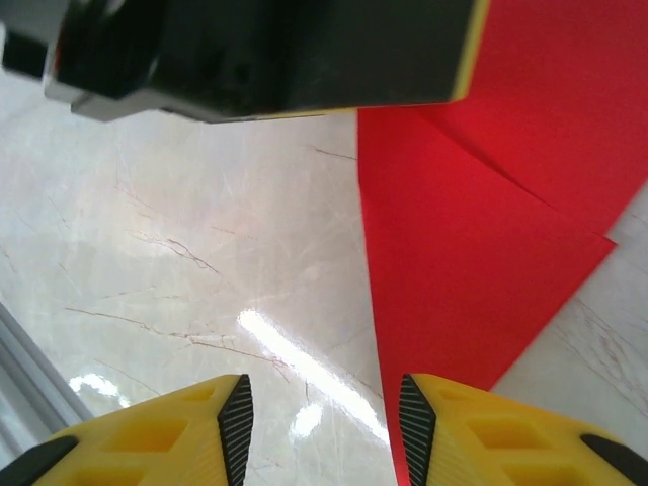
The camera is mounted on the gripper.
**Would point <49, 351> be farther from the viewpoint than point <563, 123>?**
yes

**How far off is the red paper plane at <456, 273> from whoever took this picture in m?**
0.125 m

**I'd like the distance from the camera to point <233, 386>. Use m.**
0.081 m

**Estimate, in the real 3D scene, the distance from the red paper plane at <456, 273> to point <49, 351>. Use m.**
0.207 m

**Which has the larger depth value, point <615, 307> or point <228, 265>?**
point <228, 265>

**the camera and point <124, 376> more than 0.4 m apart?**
no

